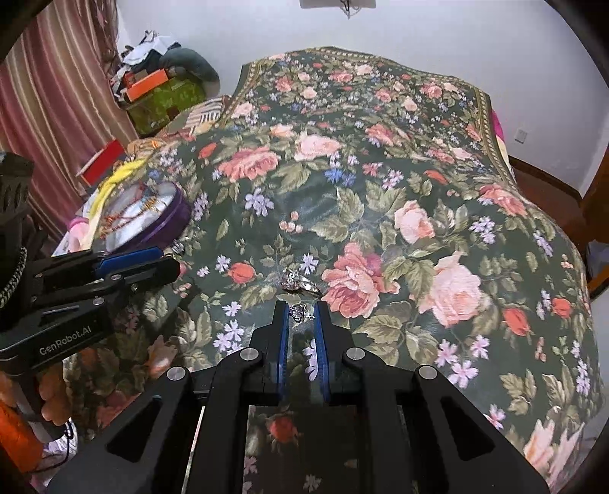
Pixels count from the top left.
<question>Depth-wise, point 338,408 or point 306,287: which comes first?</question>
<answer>point 338,408</answer>
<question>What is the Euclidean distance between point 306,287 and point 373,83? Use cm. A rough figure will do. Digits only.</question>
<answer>60</answer>
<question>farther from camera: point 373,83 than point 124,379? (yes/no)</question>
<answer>Yes</answer>
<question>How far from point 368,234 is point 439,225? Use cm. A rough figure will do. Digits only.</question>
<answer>6</answer>
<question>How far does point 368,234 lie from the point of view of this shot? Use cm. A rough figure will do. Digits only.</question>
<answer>17</answer>
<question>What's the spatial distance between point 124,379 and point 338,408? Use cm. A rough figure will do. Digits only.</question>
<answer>17</answer>
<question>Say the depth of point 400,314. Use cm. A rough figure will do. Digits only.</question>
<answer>13</answer>
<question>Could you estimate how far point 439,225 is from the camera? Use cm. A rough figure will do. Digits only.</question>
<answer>16</answer>
